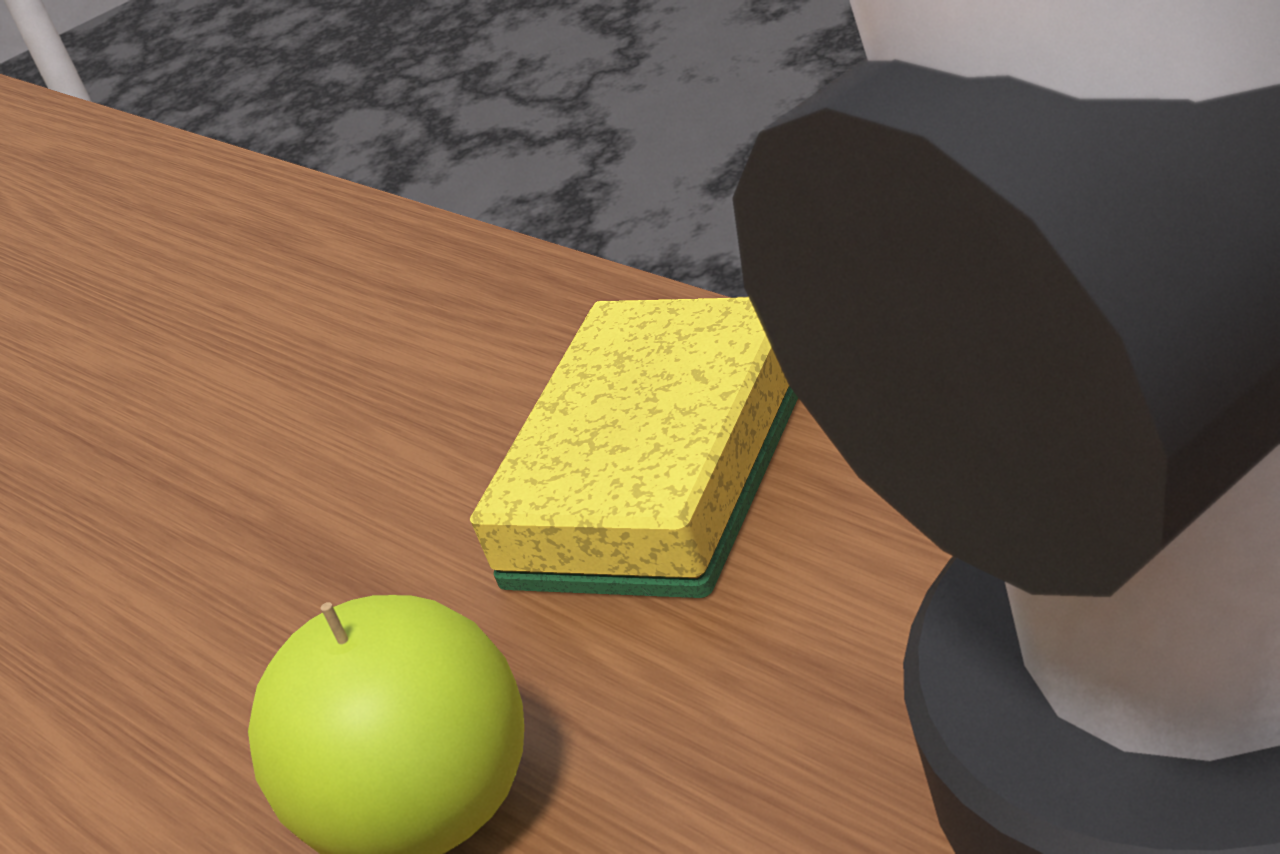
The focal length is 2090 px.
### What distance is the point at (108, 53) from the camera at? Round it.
330 cm

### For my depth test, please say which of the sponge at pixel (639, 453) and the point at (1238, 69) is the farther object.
The sponge at pixel (639, 453)

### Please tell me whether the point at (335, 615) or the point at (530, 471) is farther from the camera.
The point at (530, 471)

